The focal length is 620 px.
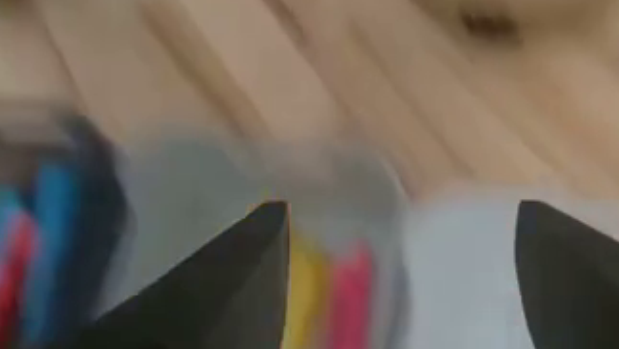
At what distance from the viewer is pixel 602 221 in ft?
0.94

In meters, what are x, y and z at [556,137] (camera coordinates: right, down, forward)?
(0.126, -0.019, 0.308)

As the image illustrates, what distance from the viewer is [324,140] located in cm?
35.1

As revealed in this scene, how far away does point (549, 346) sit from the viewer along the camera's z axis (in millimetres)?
93

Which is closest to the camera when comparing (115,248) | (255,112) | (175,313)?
(175,313)

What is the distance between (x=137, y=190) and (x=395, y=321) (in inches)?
5.43

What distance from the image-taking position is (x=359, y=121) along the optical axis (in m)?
0.35

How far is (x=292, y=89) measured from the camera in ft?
1.22

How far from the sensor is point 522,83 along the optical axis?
0.32 metres

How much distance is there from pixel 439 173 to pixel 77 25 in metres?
0.29

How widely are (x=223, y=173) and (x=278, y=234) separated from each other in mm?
249

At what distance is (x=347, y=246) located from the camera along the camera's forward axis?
0.32 meters

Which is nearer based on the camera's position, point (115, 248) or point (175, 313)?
point (175, 313)

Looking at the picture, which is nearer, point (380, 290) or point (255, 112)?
point (380, 290)

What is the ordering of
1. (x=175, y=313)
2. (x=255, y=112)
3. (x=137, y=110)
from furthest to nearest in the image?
(x=137, y=110)
(x=255, y=112)
(x=175, y=313)

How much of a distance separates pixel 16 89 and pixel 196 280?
0.43 meters

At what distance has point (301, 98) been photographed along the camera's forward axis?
366 mm

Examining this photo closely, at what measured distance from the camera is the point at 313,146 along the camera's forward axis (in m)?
0.35

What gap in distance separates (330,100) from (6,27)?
11.15 inches

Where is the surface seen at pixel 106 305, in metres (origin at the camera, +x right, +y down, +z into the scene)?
(-0.093, 0.060, 0.299)

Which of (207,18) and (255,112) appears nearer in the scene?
(255,112)

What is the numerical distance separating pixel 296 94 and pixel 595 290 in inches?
11.82

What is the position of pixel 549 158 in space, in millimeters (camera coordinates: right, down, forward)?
(121, -8, 305)
